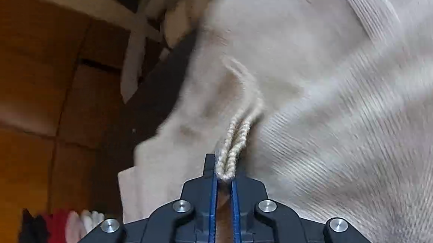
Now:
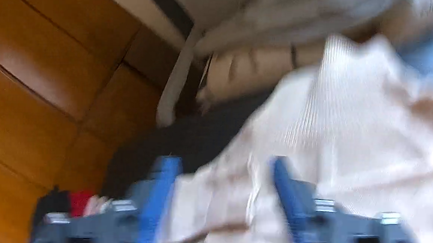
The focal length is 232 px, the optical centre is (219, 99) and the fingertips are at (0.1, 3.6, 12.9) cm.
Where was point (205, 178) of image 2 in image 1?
[172, 130]
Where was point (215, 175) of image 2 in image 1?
[184, 121]
